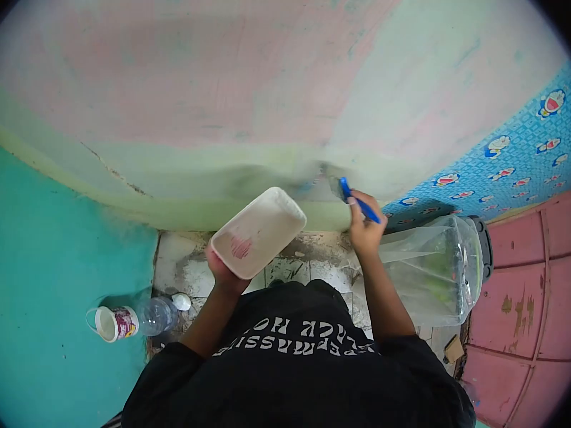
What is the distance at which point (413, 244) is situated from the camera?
0.75 meters

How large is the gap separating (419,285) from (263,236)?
797 mm

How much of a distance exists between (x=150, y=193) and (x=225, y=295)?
0.55 metres

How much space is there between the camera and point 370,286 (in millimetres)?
415

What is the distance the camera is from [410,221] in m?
1.19

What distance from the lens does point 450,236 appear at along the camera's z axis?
1.989 feet

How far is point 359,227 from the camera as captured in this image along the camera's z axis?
42.2 centimetres

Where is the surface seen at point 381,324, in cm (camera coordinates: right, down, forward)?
(19.3, 21.5, 36.5)

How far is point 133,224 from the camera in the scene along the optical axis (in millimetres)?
974

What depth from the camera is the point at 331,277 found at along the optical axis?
1.46 m

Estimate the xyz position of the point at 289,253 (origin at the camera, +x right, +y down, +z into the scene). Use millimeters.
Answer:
(28, 270, 1495)

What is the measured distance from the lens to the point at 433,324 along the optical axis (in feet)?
2.16

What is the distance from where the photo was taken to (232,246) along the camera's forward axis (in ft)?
1.51

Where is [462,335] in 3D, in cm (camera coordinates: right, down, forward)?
(177.9, 115.9, 137.4)

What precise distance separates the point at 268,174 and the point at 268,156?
9.7cm

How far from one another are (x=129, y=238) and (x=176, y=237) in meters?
0.54

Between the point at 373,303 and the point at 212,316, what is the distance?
34.1 centimetres

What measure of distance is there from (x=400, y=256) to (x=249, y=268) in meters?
0.68
